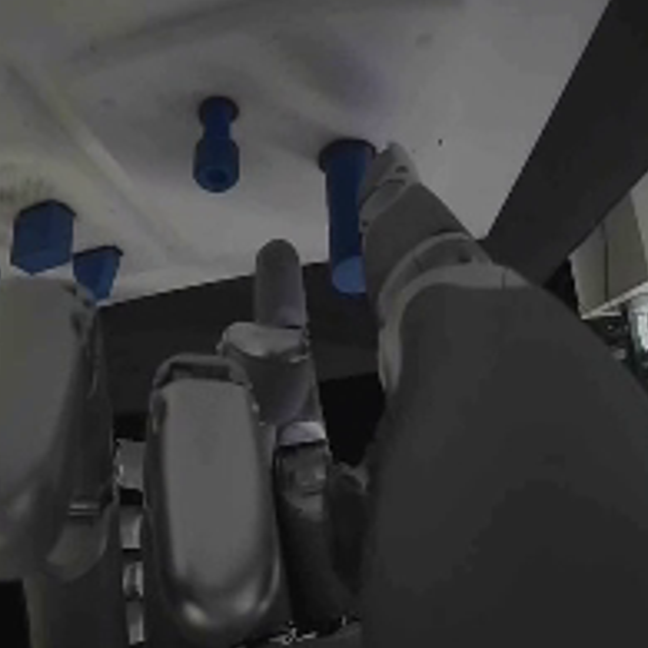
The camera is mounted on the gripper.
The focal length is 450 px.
Q1. Give the 3D distance separating the spot at [131, 393] and the spot at [500, 11]. In metres, please. Reply in plain English.
A1. Straight-line distance, the spot at [131, 393] to the spot at [500, 11]: 0.518 m.

Q2. Under 0.7 m from the camera, the spot at [639, 207]? Yes or no?
A2. No.

Q3. Quick check: how far is the spot at [613, 324] from the spot at [616, 250] (metres)? Use a full sentence.
A3. A string stretched from the spot at [613, 324] to the spot at [616, 250] would measure 0.313 m.

Q4. Less than 0.073 m between the lens and the spot at [500, 11]? Yes or no?
A4. No.

Q5. The spot at [526, 187] and the spot at [131, 393]: how much farther off is the second one (metres)? Use a full sentence.
A5. Seen from the camera, the spot at [131, 393] lies further off than the spot at [526, 187] by about 0.300 m.

Q6. If I'm looking through this camera, how far away is the spot at [616, 250] (metres)? Use a full sentence.
A6. The distance from the camera to the spot at [616, 250] is 1.366 m.

Q7. If you stretched a string from the spot at [639, 207] straight to the spot at [526, 187], how long would it be (metres)? Reply in plain English.
A7. Straight-line distance, the spot at [639, 207] to the spot at [526, 187]: 1.423 m.

